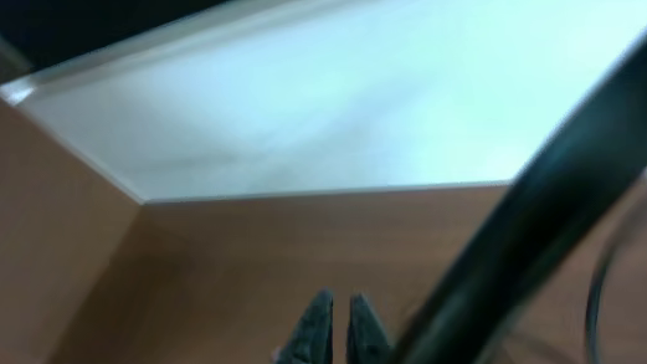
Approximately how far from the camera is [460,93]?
527 millimetres

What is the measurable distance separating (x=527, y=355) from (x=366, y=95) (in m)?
0.399

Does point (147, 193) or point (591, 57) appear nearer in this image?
point (591, 57)

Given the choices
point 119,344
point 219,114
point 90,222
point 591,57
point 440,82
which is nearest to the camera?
point 591,57

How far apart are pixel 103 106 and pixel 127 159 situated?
0.181 metres

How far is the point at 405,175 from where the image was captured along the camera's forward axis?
70.3 centimetres

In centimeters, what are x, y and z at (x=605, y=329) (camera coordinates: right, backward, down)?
(33.8, -46.7, 17.7)

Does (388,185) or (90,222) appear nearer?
(388,185)

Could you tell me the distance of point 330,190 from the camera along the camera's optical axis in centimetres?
80.9

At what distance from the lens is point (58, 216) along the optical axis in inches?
36.87

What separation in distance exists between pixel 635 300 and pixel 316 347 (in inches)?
22.27

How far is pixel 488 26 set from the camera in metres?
0.440

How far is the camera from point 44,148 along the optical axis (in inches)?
36.26

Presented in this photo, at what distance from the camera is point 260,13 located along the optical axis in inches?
21.30

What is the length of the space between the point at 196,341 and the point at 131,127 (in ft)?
1.426

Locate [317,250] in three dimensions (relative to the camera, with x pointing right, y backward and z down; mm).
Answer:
(-10, -743, 124)

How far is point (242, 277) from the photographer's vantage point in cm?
78.2

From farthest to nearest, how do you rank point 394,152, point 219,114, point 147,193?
point 147,193, point 219,114, point 394,152

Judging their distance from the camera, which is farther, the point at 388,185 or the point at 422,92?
the point at 388,185

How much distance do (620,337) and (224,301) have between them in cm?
61.7

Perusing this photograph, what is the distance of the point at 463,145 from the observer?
603mm

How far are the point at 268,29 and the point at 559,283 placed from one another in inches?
20.24

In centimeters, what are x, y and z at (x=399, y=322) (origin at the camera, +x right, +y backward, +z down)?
(11.2, -59.1, 20.5)
